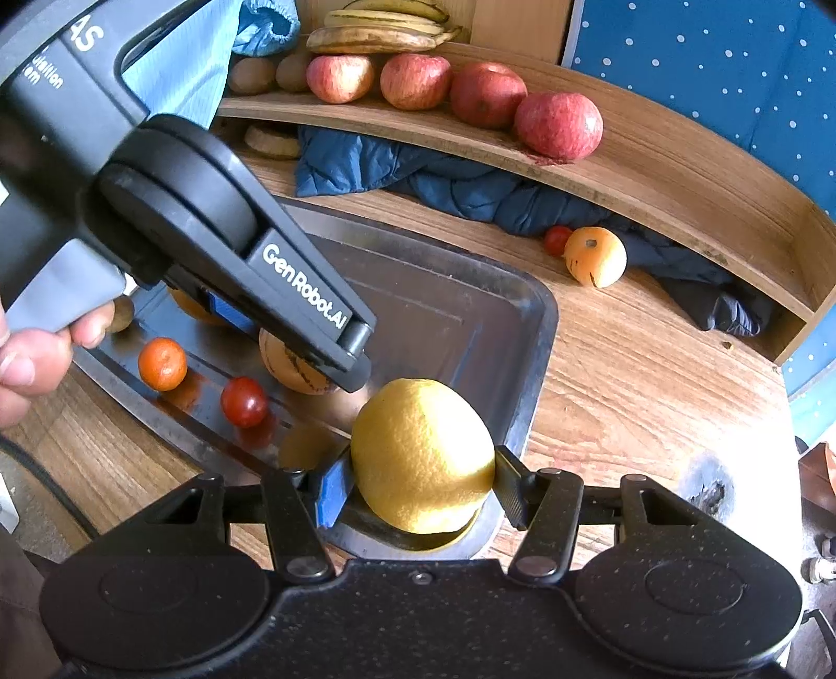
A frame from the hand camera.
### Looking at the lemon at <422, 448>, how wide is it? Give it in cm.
5

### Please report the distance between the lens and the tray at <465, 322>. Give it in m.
0.24

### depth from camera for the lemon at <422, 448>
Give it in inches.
5

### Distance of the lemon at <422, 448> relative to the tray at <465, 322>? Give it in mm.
132

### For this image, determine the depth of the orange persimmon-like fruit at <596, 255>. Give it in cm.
25

